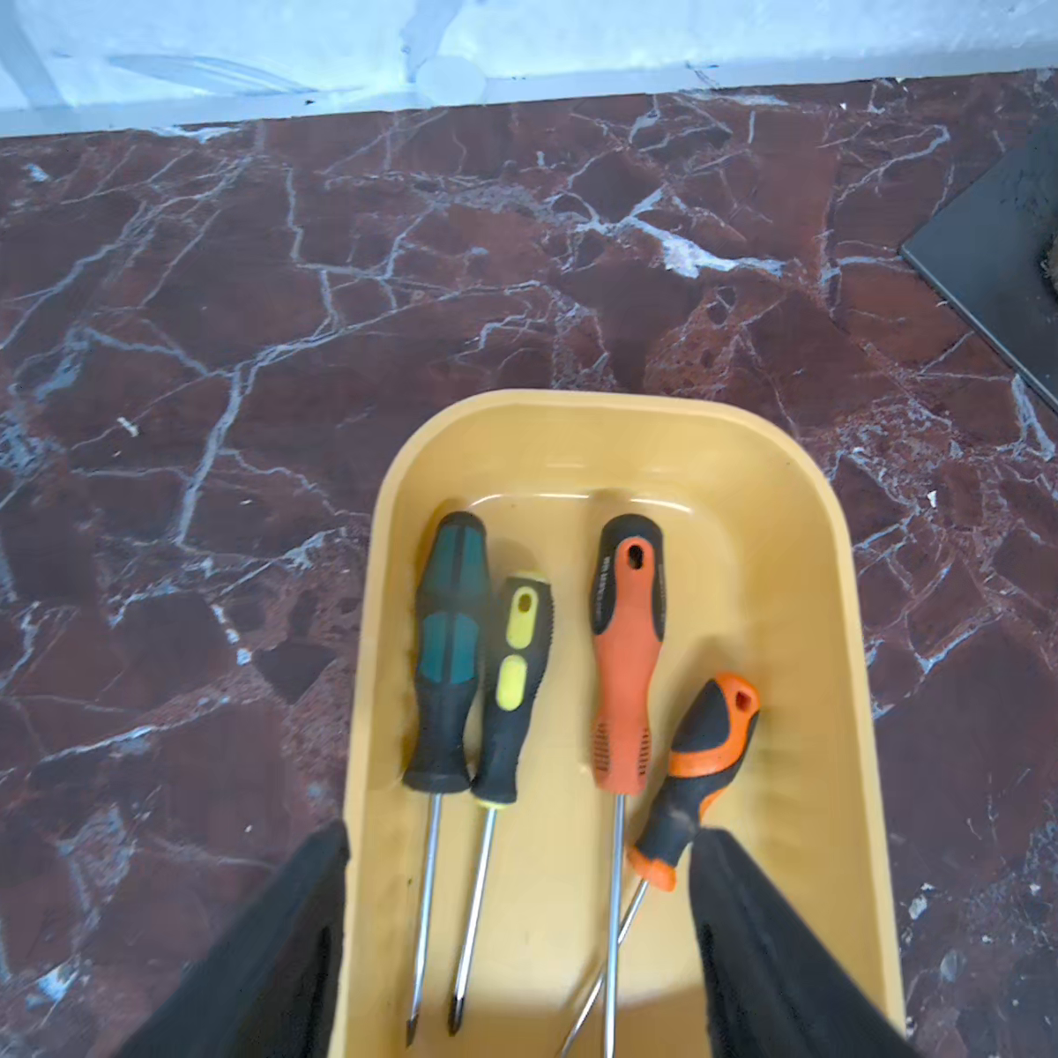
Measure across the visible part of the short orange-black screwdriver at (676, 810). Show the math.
Actual size: about 10.2 cm
Edge pixels: (618, 928), (742, 679)
Apparent size = sqrt((742 - 618)^2 + (928 - 679)^2) = 278 px
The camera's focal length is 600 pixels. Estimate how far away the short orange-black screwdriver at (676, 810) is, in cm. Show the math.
Depth = focal length * actual size / apparent size = 600 * 10.2 / 278 = 22.0 cm
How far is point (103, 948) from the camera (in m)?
0.217
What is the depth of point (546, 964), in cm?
22.3
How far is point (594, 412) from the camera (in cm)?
21.6
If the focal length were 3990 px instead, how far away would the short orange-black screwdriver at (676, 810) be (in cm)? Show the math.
Depth = focal length * actual size / apparent size = 3990 * 10.2 / 278 = 146.4 cm
